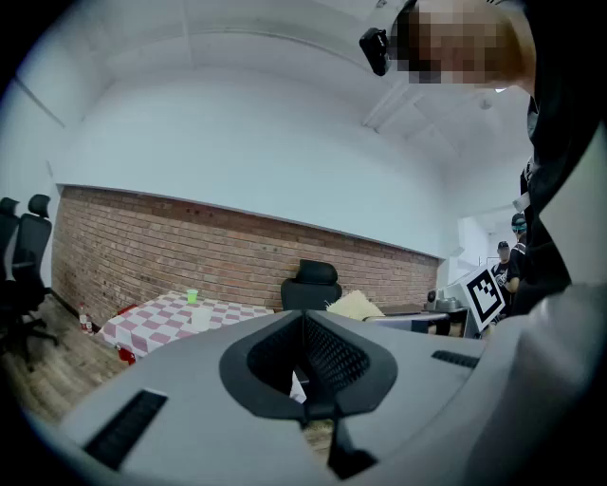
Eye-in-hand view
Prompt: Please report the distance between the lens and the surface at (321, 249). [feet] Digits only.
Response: 4.1

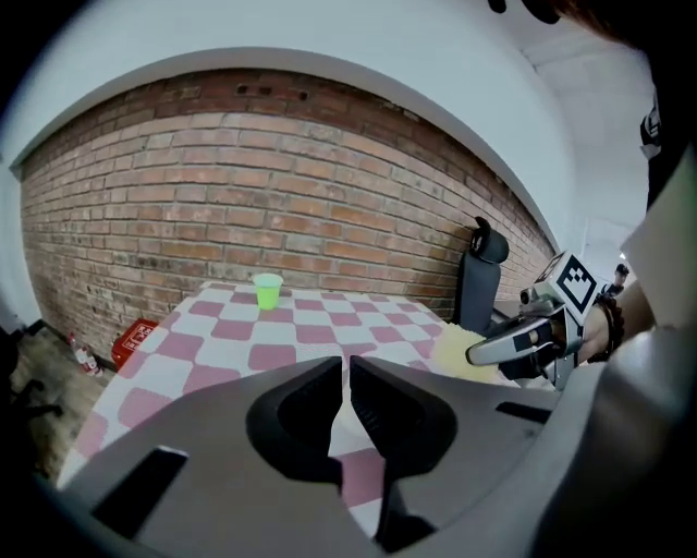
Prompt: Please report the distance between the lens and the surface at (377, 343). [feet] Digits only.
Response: 1.2

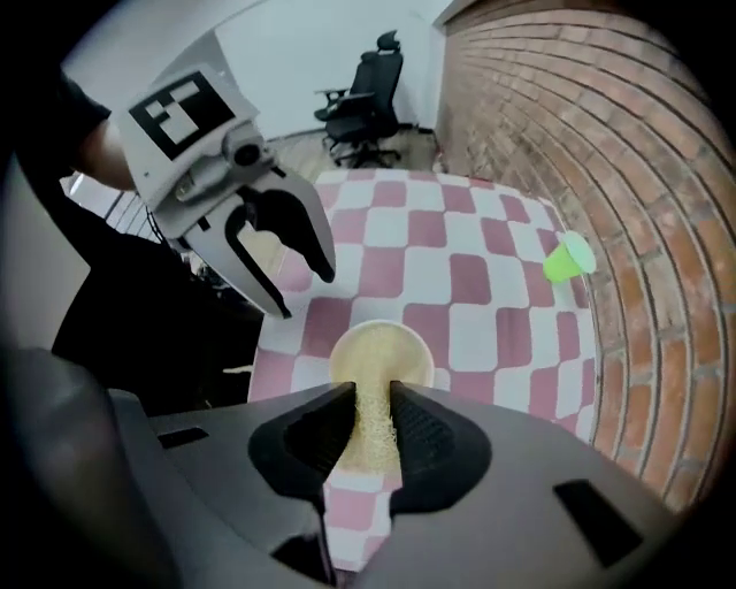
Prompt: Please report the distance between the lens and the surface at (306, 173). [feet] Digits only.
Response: 5.4

